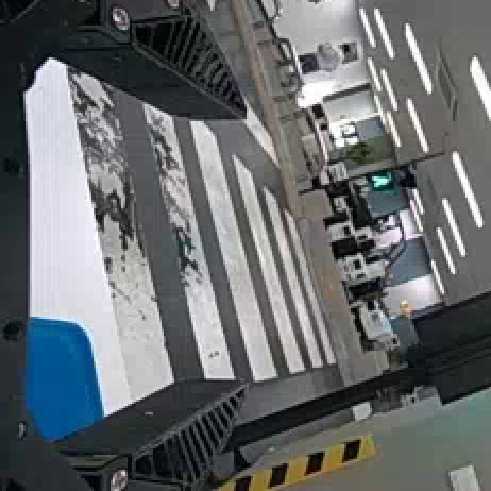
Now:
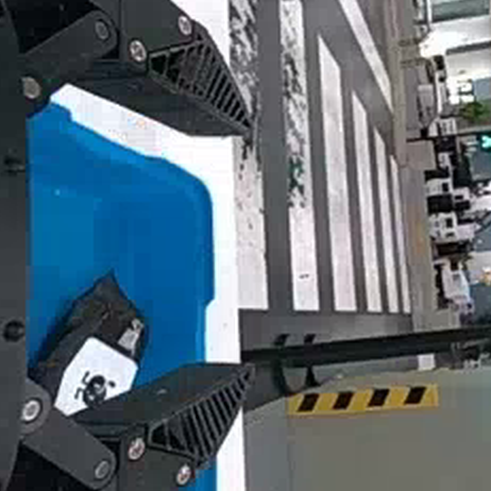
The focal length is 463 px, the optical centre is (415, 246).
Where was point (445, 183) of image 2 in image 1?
[346, 227]
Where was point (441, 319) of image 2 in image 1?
[368, 362]
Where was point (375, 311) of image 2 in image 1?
[297, 371]
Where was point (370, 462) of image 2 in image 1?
out of view
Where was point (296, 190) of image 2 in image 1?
[189, 267]
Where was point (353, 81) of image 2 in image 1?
[232, 146]
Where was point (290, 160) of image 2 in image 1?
[177, 238]
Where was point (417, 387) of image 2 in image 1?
[352, 442]
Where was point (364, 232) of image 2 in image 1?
[271, 294]
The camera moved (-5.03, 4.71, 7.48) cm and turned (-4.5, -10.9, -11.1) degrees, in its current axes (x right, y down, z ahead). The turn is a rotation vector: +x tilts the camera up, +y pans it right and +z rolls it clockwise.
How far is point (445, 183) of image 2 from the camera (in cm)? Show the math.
Match in image 1: (346, 227)
Lens distortion: small
Corrected for the turn = (346, 227) rotated by (4.5, 10.9, 11.1) degrees = (442, 186)
Shift in x = 442 − 445 = -3 px, too small to triangulate
Depth by eye ≈ 870.9 cm
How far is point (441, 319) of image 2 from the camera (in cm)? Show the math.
Match in image 1: (368, 362)
Lens distortion: small
Corrected for the turn = (368, 362) rotated by (4.5, 10.9, 11.1) degrees = (438, 321)
Shift in x = 438 − 441 = -3 px, too small to triangulate
Depth by eye ≈ 731.8 cm
